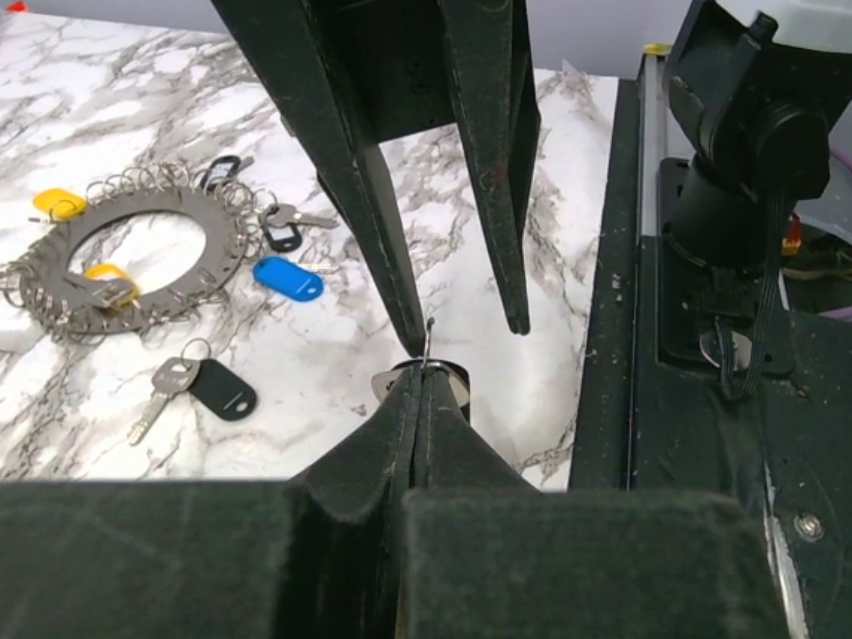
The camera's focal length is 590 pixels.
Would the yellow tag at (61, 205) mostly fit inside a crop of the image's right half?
no
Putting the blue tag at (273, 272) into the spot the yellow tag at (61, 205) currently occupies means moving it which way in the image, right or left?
left
